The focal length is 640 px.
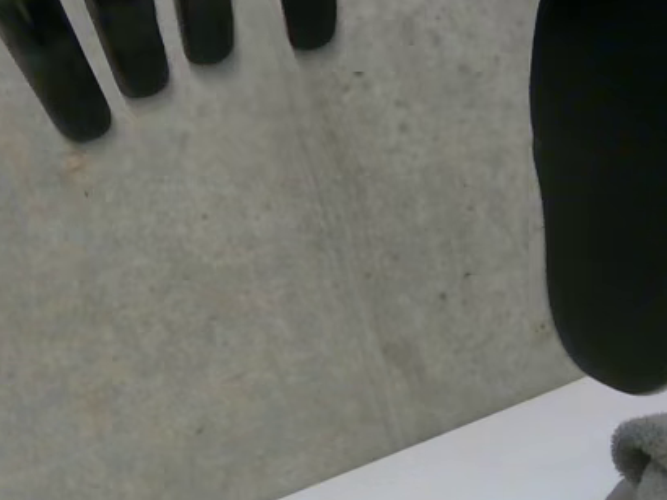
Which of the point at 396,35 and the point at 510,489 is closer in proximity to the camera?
the point at 510,489

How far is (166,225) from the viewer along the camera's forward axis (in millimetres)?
671

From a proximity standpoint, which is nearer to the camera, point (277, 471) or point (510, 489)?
point (510, 489)

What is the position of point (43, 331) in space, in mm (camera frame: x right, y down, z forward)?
(-294, 83, 638)

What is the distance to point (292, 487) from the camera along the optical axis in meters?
0.69

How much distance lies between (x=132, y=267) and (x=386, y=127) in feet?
1.05

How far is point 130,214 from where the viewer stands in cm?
66.2

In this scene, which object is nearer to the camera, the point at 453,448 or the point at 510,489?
the point at 510,489

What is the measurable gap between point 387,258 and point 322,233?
0.265 feet

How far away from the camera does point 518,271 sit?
77.0cm

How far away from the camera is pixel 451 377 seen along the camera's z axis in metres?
0.75

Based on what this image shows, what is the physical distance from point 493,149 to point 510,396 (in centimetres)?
29.6

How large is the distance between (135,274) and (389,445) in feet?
1.12

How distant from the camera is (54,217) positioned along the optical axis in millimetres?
643

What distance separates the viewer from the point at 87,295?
25.56 inches

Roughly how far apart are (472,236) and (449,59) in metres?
0.21

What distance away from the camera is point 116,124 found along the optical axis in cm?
65.9

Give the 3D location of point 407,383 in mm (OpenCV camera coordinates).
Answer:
(85, 153, 733)

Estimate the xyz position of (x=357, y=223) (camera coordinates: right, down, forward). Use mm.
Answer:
(26, -29, 722)

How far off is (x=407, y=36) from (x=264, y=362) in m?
0.41

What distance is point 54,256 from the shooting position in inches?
25.29
